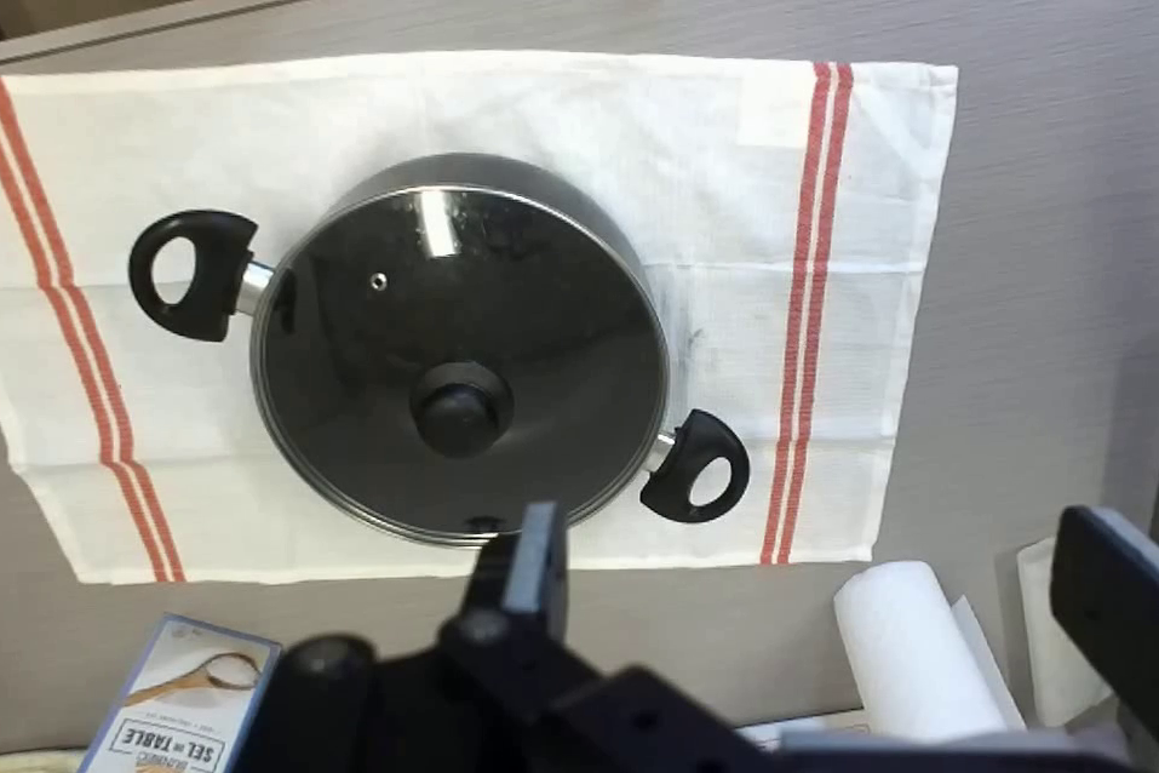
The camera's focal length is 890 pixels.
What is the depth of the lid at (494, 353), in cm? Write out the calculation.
Real span ~ 24.8 cm
Endpoints: (260, 404), (655, 319)
Apparent span = sqrt((655 - 260)**2 + (404 - 319)**2) = 404 px
Distance from the camera = focal length * real span / apparent span = 890 * 24.8 / 404 = 54.6 cm
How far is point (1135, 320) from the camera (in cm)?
65.2
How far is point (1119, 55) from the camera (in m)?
0.553
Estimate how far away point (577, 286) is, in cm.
49.8
